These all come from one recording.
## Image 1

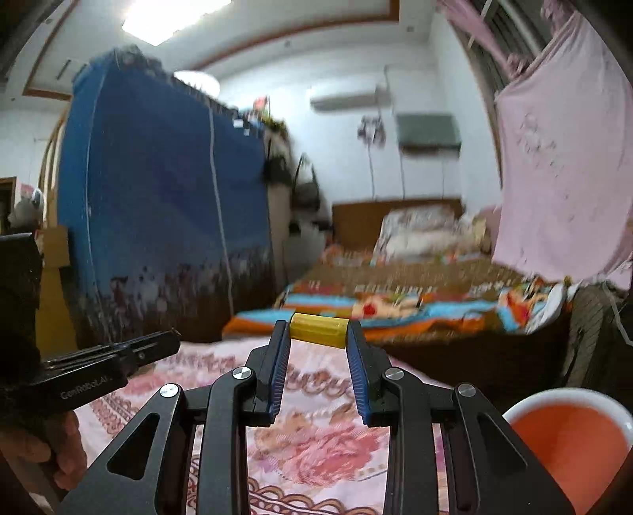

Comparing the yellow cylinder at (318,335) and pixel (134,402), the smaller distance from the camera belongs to the yellow cylinder at (318,335).
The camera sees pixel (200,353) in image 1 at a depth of 37 cm.
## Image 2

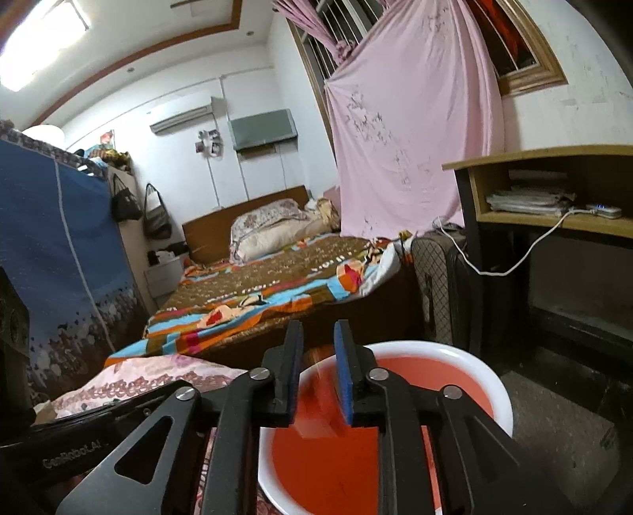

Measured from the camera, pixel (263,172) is 256 cm away.
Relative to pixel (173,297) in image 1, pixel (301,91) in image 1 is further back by 154 cm.
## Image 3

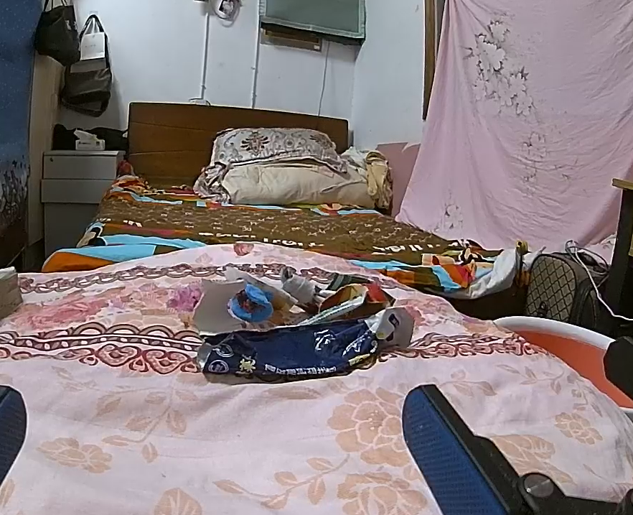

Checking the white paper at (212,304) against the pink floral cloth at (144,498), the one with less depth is the pink floral cloth.
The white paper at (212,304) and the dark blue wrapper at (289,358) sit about 8 cm from each other.
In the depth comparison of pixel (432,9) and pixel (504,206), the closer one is pixel (504,206).
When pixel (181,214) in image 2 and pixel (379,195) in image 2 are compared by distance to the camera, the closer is pixel (379,195) in image 2.
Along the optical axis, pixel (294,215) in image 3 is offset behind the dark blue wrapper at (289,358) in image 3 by 165 cm.
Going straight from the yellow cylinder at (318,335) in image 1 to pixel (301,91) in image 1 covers 321 cm.
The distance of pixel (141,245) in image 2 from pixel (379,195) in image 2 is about 224 cm.
